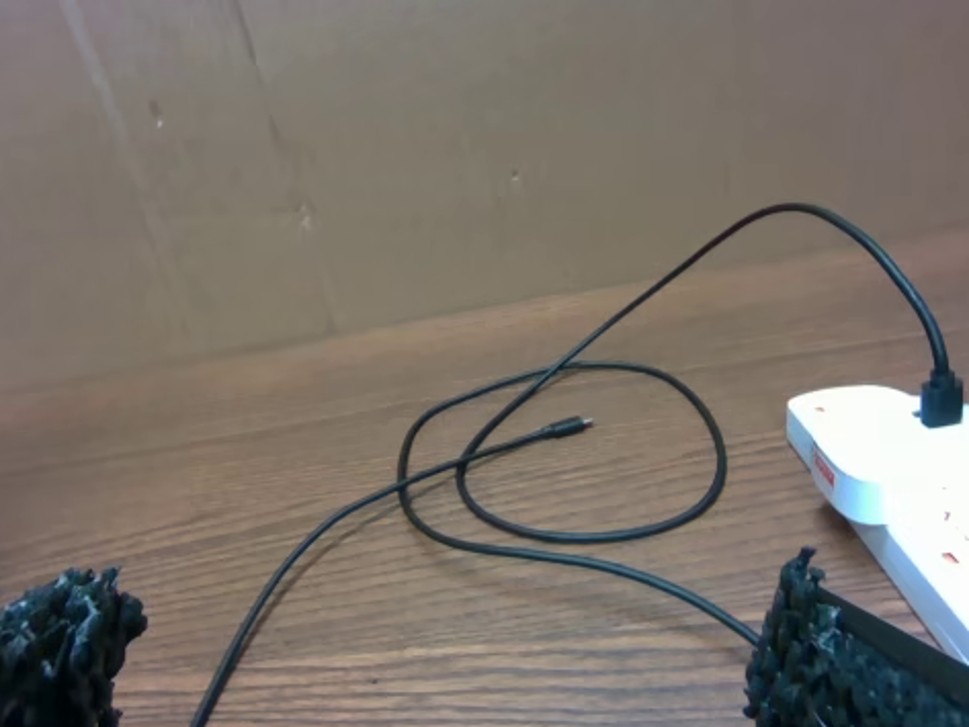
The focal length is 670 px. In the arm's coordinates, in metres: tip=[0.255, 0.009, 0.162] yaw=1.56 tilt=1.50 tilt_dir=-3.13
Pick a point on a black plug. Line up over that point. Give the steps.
Black plug: at (941, 390)
Where the gripper would land: below the picture
Offset right in the picture ≈ 0.183 m
Offset up in the picture ≈ 0.166 m
Picture right, in the arm's axes = (cos(yaw), sin(yaw)) = (cos(1.56), sin(1.56)) = (0.011, 1.000)
Picture up, in the arm's axes = (-sin(yaw), cos(yaw)) = (-1.000, 0.011)
Move = offset right * picture right + offset up * picture up = 0.183 * (0.011, 1.000) + 0.166 * (-1.000, 0.011) = (-0.164, 0.185) m
Target = tip + move = (0.255, 0.009) + (-0.164, 0.185) = (0.091, 0.194) m
Distance to move = sqrt((-0.164)^2 + 0.185^2) = 0.247 m
Already lined up (within 0.02 m)? 0.247 >= 0.02, so no
